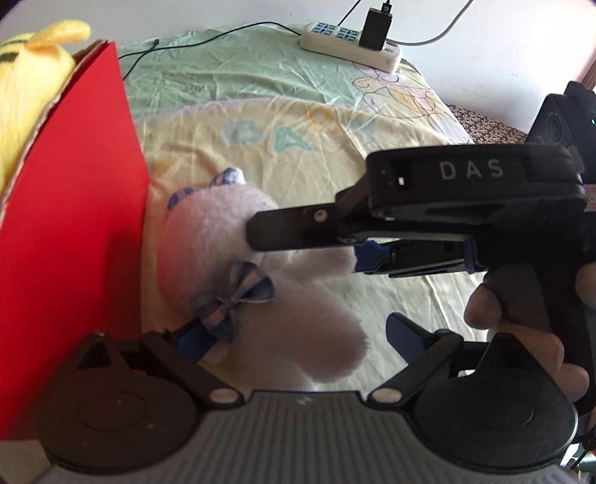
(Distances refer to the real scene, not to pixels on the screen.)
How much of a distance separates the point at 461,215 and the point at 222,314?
0.098m

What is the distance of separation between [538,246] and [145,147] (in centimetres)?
29.6

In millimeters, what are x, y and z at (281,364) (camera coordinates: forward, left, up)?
(114, 11, -51)

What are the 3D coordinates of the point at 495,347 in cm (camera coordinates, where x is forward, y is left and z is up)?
(7.3, -6.3, -3.4)

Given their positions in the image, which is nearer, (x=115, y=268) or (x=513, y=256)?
(x=513, y=256)

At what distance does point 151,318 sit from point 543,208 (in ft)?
0.667

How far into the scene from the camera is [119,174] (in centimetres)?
13.4

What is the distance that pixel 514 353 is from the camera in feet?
0.230

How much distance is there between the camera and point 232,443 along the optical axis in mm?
43

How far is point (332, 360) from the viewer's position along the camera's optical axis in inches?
4.46

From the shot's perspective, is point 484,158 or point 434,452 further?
point 484,158

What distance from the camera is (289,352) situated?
0.373 ft

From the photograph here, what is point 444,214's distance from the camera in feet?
0.244

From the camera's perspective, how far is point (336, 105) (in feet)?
0.952

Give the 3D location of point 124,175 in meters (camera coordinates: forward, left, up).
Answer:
(0.145, 0.116, 0.046)

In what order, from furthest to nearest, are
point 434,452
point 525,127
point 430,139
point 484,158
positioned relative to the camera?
point 525,127 → point 430,139 → point 484,158 → point 434,452

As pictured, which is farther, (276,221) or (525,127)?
(525,127)

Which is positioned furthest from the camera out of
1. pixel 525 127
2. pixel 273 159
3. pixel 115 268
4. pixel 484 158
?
pixel 525 127

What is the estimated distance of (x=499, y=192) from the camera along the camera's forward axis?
0.203ft

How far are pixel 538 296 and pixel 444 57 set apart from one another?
71.8 centimetres

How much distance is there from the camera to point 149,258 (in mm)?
170

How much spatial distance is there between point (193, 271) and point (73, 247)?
0.184 ft

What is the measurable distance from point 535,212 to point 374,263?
0.305 ft
